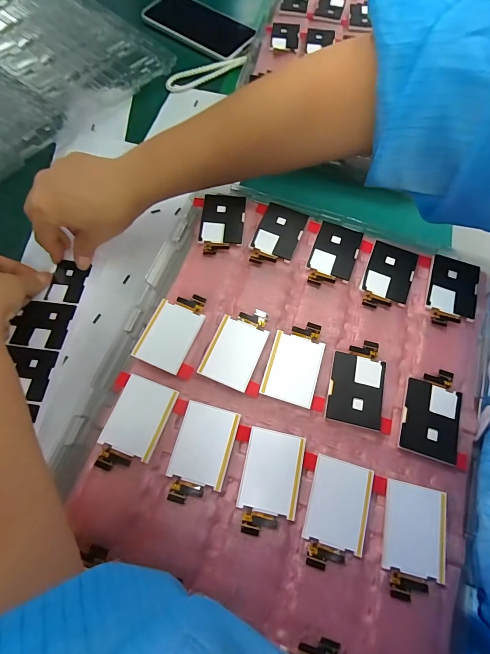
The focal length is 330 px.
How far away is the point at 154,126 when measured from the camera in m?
0.412

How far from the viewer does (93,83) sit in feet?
1.301

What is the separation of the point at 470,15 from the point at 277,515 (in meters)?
0.288

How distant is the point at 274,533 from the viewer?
191 millimetres

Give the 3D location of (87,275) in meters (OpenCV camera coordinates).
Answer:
(-0.161, -0.052, 0.335)

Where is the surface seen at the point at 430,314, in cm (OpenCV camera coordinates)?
(13.6, -0.9, 24.2)

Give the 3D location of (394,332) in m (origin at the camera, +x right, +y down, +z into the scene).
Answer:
(0.107, 0.004, 0.236)

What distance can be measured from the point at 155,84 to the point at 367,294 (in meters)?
0.389

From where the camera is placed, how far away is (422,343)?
237mm

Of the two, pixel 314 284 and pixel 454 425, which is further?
pixel 314 284

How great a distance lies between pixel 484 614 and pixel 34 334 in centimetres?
37.9

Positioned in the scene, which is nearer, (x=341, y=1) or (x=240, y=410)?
(x=240, y=410)

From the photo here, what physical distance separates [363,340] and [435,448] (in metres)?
0.080

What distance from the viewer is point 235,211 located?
0.269m

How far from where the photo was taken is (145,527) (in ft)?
0.623

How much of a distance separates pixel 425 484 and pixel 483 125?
21.0 cm

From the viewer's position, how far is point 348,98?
216mm

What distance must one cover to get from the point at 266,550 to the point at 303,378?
10.3 cm

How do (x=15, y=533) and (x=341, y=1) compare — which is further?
(x=341, y=1)

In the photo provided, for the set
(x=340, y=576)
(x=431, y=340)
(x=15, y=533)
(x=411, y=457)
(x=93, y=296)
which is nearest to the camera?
(x=15, y=533)

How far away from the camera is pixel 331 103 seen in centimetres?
21.8

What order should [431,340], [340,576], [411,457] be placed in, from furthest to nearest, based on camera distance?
[431,340] > [411,457] > [340,576]

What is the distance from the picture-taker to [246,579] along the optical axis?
186mm
